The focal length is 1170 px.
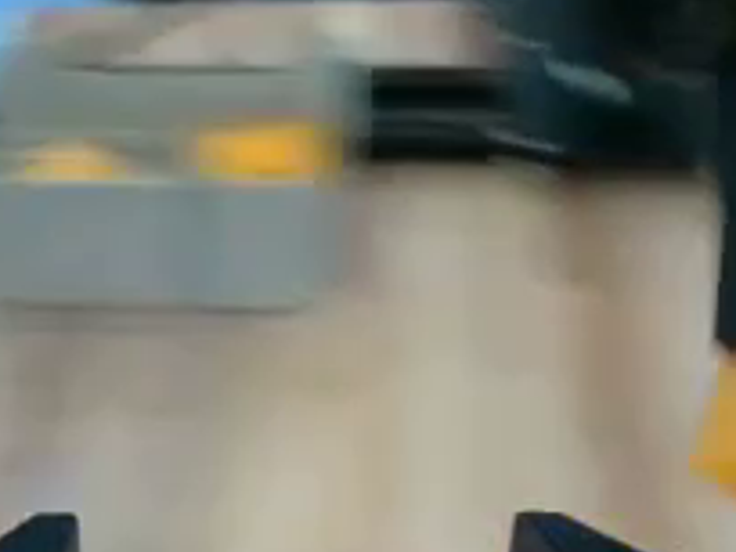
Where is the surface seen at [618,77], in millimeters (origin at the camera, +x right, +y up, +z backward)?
(131, 105, -658)

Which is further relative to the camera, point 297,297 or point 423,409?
point 297,297

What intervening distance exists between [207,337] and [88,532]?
0.123m

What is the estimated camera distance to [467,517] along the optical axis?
1.554 ft

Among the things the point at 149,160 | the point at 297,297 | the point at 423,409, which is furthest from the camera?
the point at 149,160

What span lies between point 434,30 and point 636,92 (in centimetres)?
15.9

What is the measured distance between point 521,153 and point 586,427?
0.633 feet

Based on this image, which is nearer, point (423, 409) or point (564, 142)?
point (423, 409)

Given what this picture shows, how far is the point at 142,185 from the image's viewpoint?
0.518 metres

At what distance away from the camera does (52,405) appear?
1.703 feet

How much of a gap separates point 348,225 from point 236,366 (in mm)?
118

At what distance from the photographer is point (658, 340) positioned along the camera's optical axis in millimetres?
553

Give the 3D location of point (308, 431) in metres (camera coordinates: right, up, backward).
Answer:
(-0.027, -0.068, -0.509)

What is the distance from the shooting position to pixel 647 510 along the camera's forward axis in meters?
0.479

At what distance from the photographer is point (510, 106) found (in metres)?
0.670

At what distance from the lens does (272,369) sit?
53.8 centimetres

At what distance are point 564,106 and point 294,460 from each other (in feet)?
0.873

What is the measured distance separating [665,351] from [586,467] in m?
0.082

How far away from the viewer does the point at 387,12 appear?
784 mm

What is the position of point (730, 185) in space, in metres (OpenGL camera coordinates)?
(0.071, 0.017, -0.245)

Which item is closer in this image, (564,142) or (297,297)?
(297,297)

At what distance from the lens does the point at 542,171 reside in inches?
25.87

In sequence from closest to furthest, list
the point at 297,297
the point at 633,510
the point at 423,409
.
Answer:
1. the point at 633,510
2. the point at 423,409
3. the point at 297,297
